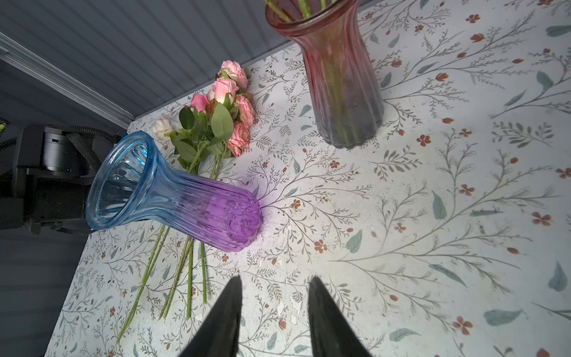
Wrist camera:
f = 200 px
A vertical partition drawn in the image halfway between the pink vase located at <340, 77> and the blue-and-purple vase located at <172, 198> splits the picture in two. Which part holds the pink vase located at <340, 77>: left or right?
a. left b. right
b
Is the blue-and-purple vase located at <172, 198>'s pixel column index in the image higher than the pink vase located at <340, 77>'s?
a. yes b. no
b
